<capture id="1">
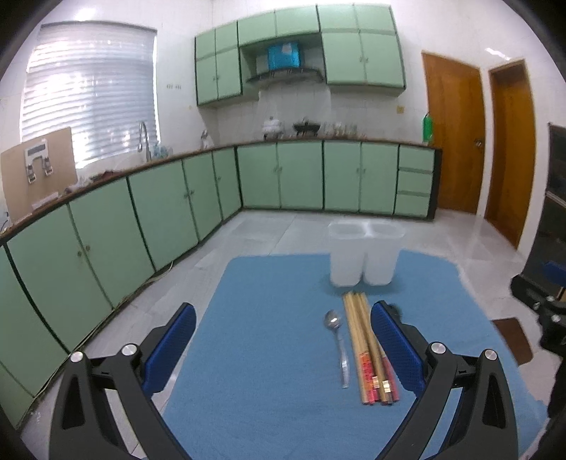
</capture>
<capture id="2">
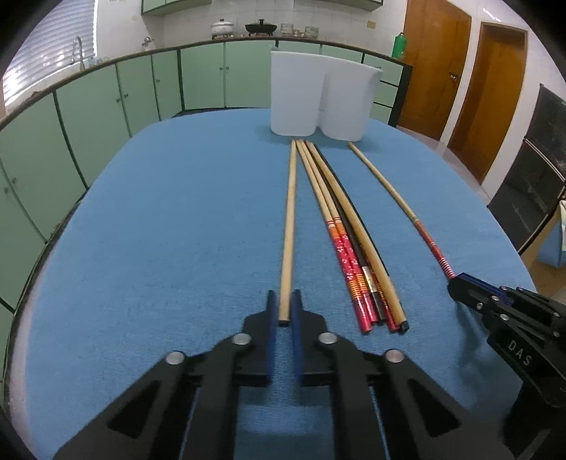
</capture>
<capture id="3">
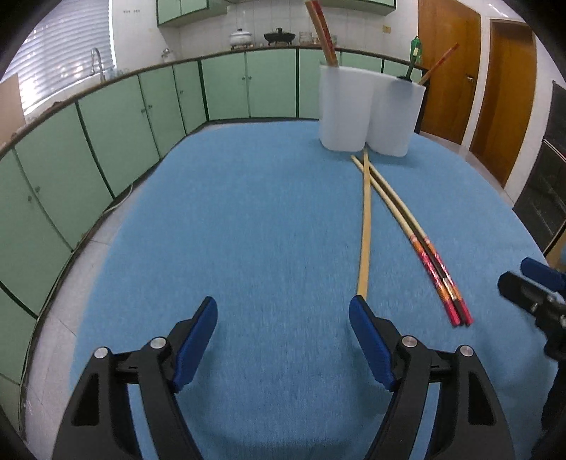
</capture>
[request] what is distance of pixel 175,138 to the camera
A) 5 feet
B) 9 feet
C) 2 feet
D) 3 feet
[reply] A) 5 feet
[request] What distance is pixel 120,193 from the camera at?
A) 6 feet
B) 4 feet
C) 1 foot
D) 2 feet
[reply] B) 4 feet
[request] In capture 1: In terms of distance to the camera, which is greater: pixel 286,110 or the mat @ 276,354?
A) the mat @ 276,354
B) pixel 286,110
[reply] B) pixel 286,110
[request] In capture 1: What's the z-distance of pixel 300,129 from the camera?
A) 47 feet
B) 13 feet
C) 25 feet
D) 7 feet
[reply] D) 7 feet
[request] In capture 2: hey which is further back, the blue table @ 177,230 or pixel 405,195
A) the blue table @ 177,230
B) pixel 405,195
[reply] B) pixel 405,195
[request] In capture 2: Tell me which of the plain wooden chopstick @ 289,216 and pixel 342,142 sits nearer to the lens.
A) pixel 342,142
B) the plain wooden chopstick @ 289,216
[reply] B) the plain wooden chopstick @ 289,216
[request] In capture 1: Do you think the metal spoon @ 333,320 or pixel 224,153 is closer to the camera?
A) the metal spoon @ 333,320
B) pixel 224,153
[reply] A) the metal spoon @ 333,320
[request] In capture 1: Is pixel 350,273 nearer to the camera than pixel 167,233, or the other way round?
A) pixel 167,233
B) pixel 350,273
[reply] B) pixel 350,273
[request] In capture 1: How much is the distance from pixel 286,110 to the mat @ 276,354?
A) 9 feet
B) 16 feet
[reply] A) 9 feet
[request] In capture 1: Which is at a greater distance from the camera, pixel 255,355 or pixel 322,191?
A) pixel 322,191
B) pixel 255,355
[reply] A) pixel 322,191
